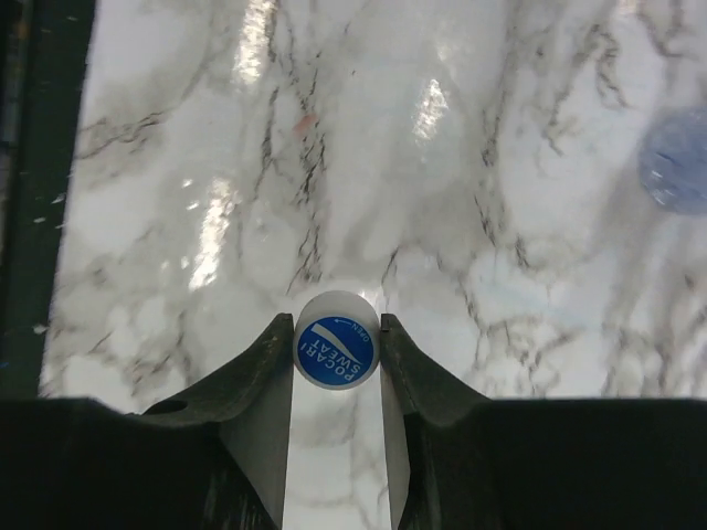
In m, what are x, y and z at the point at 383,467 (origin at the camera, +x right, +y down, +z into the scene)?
(0.015, 0.109, 0.235)

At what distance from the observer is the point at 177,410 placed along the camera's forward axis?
0.071 metres

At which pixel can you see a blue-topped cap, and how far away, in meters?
(336, 345), 0.136 meters

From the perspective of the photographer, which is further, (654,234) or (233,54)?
(654,234)

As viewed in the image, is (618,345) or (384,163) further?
(618,345)

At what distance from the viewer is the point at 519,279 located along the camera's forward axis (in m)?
0.205

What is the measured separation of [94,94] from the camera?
0.180m

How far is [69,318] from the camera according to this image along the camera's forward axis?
0.685 feet

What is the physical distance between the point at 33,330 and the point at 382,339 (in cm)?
19.4

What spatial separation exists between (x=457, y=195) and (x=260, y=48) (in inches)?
4.08

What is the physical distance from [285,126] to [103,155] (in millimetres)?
81

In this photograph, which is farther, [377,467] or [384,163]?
[377,467]

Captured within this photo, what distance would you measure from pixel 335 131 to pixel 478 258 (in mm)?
87

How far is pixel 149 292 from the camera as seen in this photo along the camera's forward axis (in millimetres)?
205

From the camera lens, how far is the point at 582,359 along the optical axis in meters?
0.218

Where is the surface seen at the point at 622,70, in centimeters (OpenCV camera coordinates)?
(11.1, -8.2, 17.8)

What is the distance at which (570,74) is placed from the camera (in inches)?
7.04

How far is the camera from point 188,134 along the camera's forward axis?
185mm
